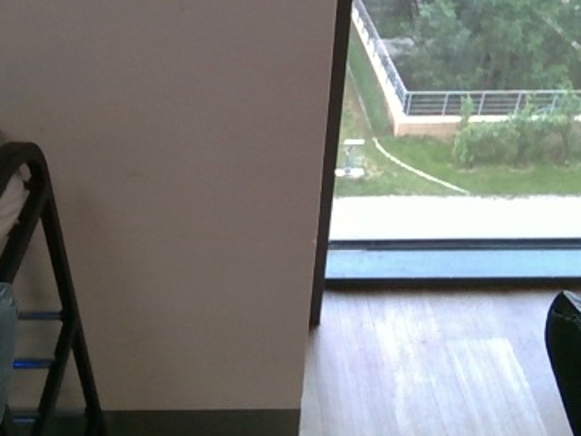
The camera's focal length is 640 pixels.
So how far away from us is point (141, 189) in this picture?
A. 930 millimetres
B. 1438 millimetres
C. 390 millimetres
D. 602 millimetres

D

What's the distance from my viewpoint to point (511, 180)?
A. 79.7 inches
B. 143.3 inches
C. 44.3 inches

C

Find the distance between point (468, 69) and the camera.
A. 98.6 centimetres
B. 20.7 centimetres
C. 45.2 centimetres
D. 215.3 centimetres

A

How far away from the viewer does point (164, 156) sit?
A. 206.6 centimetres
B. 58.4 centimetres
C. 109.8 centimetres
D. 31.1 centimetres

B

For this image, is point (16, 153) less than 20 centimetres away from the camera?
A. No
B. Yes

A

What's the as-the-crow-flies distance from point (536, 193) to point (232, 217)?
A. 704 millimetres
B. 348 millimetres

A

